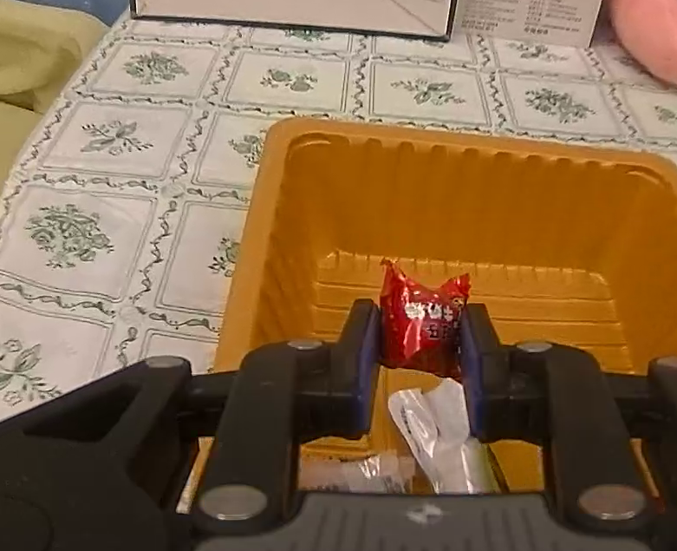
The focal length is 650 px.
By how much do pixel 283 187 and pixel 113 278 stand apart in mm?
106

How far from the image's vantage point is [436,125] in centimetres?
42.6

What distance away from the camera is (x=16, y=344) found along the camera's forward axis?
287mm

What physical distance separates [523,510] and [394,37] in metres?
0.498

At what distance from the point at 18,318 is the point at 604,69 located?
48.0 cm

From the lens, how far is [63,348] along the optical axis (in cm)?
28.9

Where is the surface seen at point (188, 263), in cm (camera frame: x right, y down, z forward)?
(-7.8, -0.5, 33.2)

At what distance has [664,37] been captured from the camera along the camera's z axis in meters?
0.468

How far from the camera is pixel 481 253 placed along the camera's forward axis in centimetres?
34.0

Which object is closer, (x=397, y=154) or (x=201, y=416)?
(x=201, y=416)

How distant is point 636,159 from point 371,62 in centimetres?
23.7

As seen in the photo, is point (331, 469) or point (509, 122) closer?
point (331, 469)

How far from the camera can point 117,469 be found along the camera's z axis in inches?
2.81

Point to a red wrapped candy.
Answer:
(419, 319)

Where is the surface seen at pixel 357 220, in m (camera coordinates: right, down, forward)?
(0.010, -0.028, 0.333)

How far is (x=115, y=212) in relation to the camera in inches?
13.82

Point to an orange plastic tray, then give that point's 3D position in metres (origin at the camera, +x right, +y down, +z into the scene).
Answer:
[484,167], at (0.073, -0.053, 0.313)

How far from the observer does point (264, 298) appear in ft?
0.813

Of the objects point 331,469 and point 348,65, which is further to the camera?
point 348,65
